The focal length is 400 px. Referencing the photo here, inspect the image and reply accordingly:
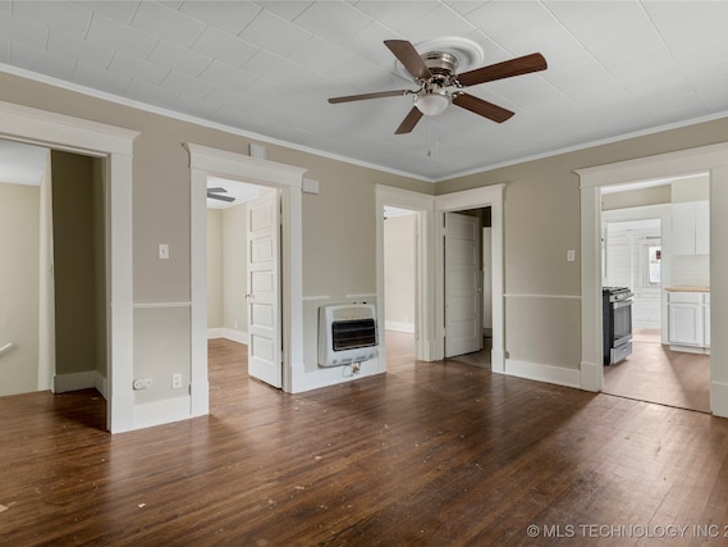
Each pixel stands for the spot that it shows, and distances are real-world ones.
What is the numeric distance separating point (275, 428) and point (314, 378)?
1.15 metres

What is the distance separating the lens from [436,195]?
5604 millimetres

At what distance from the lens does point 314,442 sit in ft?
9.27

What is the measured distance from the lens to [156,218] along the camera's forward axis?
10.4 feet

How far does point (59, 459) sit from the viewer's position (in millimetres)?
2517

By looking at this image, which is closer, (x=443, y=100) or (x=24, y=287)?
(x=443, y=100)

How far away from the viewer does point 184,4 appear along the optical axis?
1.98 metres

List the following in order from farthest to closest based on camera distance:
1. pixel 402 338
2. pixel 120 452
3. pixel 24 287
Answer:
pixel 402 338
pixel 24 287
pixel 120 452

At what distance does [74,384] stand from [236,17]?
12.9 ft

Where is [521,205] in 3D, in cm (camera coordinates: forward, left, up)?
(470, -181, 78)

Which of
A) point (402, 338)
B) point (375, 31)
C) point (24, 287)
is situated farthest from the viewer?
point (402, 338)

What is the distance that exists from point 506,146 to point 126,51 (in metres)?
3.44

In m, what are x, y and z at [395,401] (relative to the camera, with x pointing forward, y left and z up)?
(3.76, -0.29, -1.19)

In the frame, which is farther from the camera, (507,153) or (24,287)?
(24,287)

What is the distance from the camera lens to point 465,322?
600cm

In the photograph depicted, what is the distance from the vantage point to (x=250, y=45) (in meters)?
2.34

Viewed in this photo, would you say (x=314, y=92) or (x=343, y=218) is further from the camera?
(x=343, y=218)

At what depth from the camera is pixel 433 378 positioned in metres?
4.59

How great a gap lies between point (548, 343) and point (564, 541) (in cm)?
294

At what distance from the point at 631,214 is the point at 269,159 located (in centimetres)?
658

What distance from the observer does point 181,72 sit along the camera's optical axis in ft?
8.63

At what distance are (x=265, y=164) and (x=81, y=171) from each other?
2.08m

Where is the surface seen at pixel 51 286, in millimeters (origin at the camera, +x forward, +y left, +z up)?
(4180, 3320, -136)
